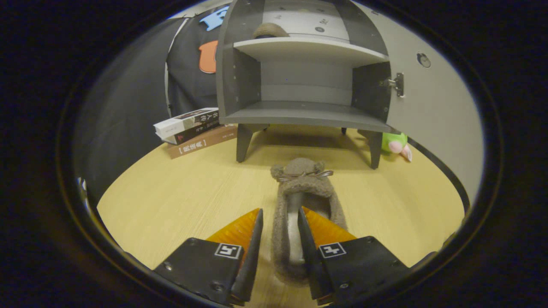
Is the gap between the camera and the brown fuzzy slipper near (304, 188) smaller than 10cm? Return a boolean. false
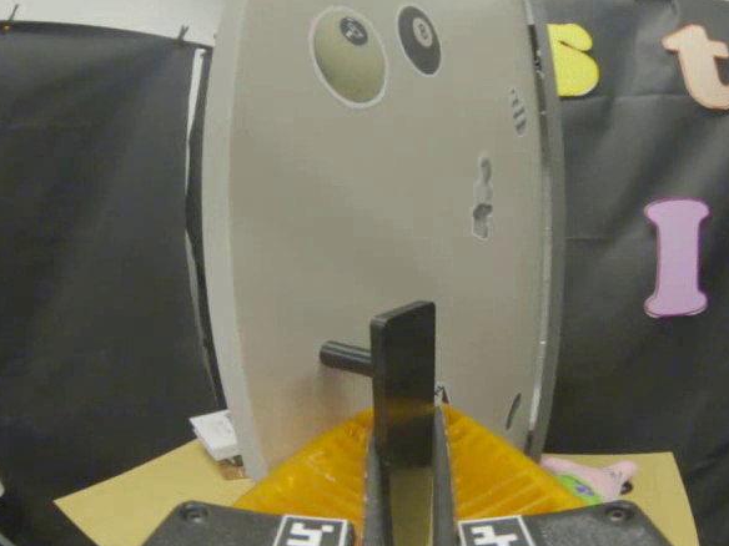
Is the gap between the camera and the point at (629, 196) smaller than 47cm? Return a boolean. false
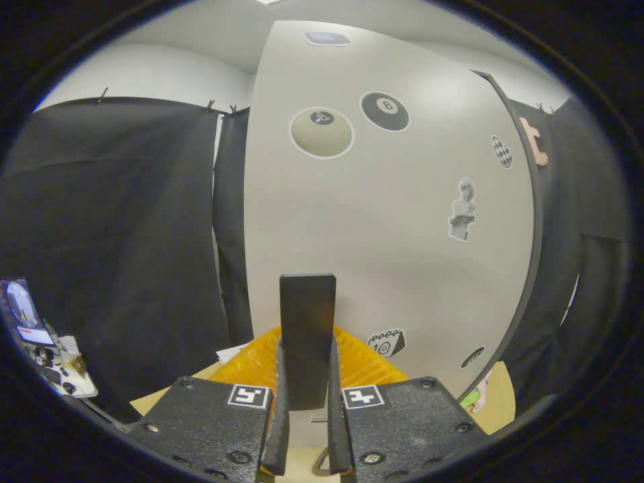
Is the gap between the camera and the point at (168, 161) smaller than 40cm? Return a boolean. false
